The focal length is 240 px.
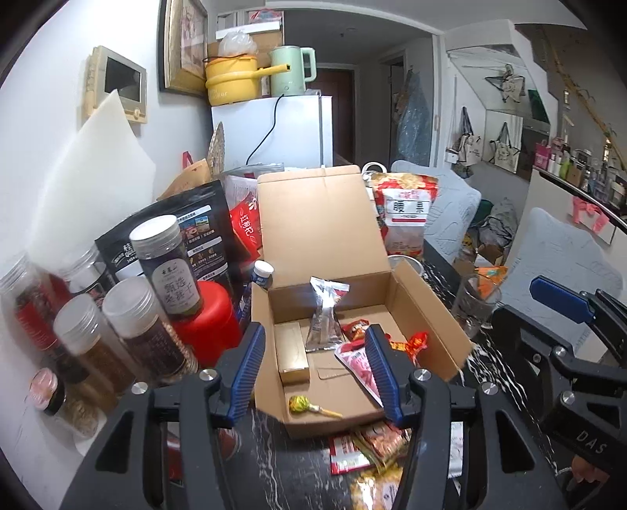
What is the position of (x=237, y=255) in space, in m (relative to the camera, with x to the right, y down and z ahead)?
(-0.131, -0.017, 0.407)

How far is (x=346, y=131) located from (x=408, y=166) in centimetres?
311.1

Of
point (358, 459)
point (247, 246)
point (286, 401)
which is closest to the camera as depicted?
point (358, 459)

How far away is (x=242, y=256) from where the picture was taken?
1.355 feet

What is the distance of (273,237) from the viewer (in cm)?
43.8

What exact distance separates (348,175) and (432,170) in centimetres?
51.2

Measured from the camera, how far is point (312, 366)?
0.376 metres

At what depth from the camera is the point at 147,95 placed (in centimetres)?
40.3

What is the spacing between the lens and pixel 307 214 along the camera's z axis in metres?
0.461

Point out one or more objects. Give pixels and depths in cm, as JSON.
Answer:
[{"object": "gold bar", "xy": [292, 351], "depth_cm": 35.4}, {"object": "open cardboard box", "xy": [427, 314], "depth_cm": 33.8}]

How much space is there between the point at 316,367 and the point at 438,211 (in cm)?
65.6

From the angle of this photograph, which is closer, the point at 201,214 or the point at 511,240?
the point at 201,214

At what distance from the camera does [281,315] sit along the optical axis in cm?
44.4

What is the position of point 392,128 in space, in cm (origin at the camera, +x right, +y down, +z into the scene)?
(99.4, -170.0, 252.6)

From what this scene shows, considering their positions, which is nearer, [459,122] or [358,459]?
[358,459]

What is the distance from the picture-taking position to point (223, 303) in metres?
0.301

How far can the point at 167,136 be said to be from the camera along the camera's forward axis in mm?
567

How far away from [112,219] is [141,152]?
19.5 cm
